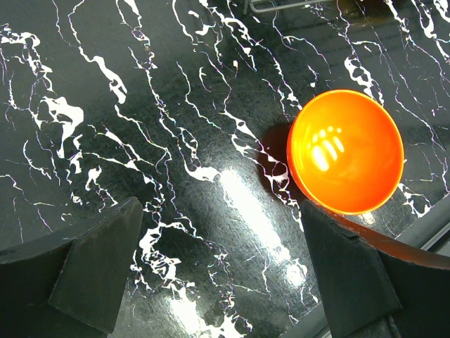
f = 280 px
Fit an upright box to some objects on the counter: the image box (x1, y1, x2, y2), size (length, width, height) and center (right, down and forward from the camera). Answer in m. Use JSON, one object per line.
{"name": "orange bowl", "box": [287, 89, 404, 215], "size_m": [0.110, 0.108, 0.055], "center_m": [0.106, -0.013, 0.269]}

